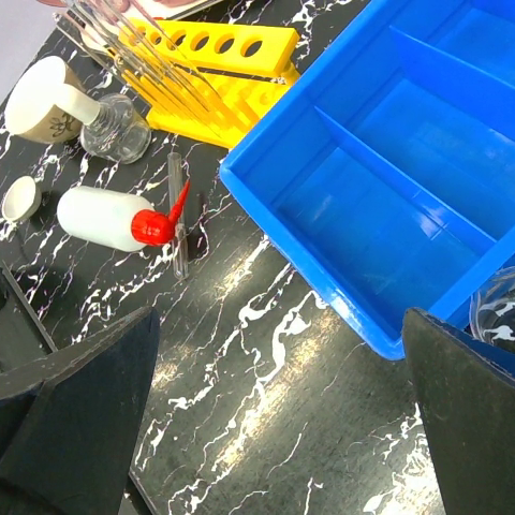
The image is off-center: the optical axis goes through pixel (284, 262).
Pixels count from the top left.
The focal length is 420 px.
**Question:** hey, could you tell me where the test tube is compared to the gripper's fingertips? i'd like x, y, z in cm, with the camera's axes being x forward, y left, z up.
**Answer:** (29.8, 11.3, 10.4)

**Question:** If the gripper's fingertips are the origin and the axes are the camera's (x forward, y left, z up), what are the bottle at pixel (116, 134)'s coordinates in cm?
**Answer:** (31.6, 18.5, 16.1)

